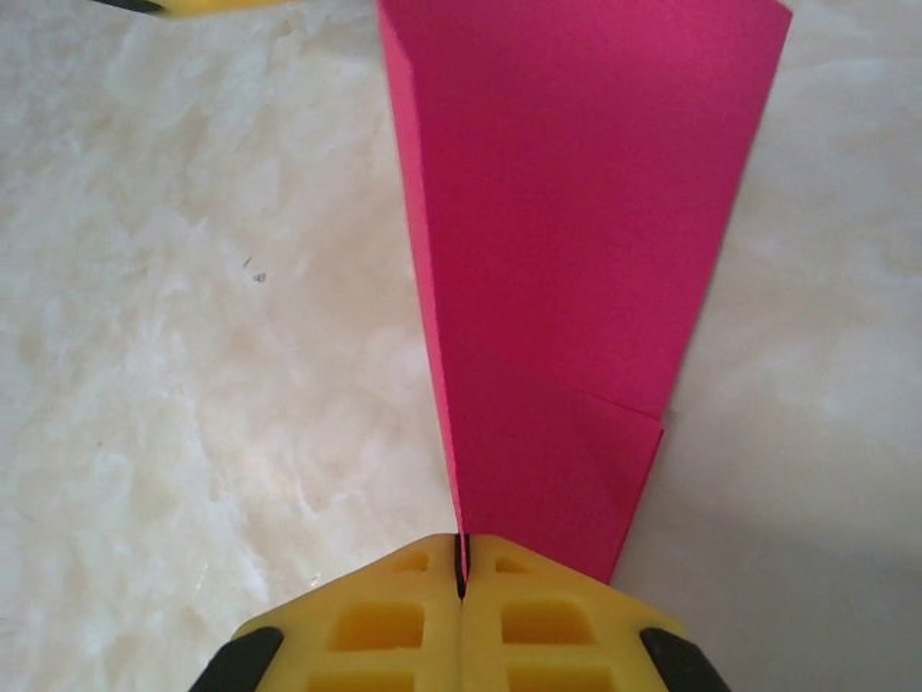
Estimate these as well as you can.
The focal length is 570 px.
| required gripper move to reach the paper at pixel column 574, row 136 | Right: 2.4 cm, up: 6.1 cm and forward: 6.1 cm. |
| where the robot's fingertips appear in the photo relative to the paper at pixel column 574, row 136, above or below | Below. |
